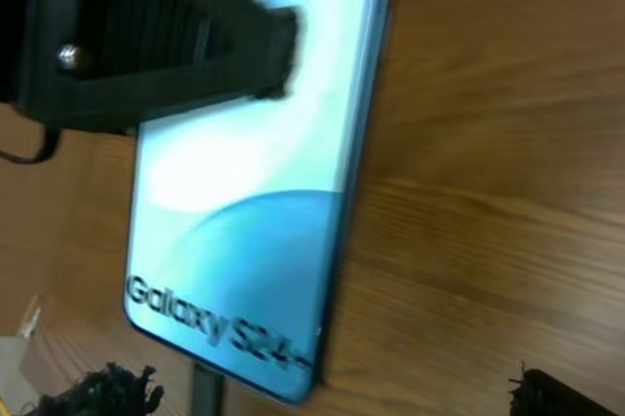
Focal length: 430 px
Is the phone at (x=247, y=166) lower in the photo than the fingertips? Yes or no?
No.
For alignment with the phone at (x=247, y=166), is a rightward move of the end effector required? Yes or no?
No.
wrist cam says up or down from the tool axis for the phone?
up
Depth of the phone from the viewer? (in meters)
0.112
